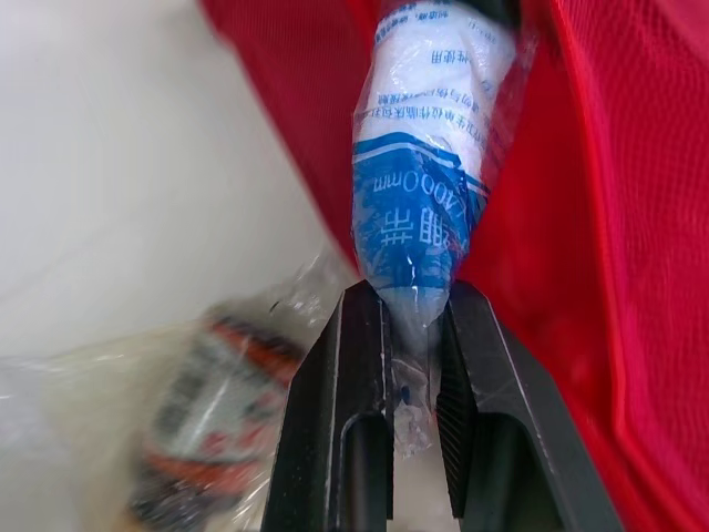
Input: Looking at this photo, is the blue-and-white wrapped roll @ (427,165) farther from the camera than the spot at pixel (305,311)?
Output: no
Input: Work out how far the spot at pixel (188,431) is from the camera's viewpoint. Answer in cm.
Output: 9.9
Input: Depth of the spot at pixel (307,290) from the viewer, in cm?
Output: 10.7
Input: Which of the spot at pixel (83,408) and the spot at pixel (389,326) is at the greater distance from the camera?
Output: spot at pixel (83,408)
